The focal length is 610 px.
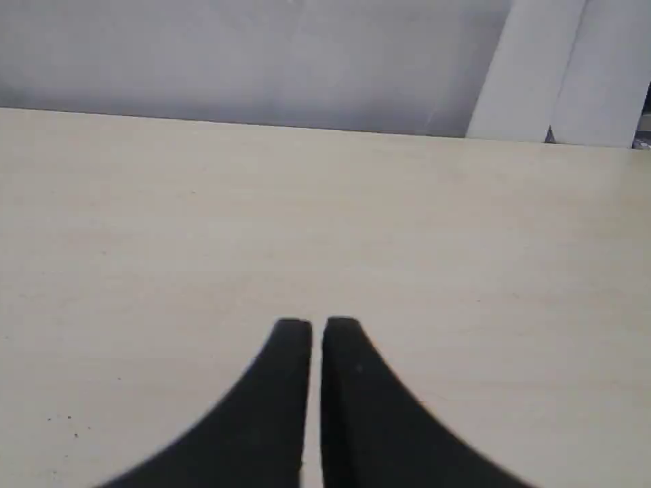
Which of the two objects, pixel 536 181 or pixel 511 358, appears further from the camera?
pixel 536 181

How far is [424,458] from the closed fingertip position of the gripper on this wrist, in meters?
0.053

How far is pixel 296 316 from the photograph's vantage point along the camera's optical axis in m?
0.402

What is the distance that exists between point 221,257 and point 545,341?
0.763ft

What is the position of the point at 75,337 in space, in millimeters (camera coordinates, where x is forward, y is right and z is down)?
(360, -149, 56)

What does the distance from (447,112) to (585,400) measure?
0.397 m

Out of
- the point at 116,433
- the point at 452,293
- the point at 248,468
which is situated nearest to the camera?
the point at 248,468

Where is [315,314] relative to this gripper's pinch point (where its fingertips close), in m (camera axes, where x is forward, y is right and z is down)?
(0.284, -0.005, 0.023)

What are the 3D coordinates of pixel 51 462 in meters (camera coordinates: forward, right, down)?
(0.289, -0.131, 0.104)

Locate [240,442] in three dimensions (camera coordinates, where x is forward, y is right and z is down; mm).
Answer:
(72, -10, 23)

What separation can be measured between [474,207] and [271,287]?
231 mm

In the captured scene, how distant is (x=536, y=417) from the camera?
35.4 centimetres

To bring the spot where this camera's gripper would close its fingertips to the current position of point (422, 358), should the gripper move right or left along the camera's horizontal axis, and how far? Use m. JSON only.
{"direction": "right", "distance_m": 0.062}

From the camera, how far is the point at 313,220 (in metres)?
0.507

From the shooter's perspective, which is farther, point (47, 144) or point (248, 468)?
point (47, 144)

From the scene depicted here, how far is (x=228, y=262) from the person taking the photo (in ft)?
1.454

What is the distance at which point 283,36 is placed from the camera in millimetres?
617

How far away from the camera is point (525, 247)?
1.678 feet

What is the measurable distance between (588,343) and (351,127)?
1.205 feet

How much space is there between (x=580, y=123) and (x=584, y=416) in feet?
1.397

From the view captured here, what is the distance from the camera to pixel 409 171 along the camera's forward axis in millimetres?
608

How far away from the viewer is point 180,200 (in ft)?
1.671

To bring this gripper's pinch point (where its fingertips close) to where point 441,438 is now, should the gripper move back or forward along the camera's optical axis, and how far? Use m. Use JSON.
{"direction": "back", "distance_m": 0.046}

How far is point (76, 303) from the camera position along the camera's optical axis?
38.5 centimetres

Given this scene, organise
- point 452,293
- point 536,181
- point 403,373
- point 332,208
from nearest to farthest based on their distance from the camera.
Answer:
point 403,373
point 452,293
point 332,208
point 536,181

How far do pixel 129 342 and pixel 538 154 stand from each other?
0.506 metres

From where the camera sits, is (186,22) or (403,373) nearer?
(403,373)
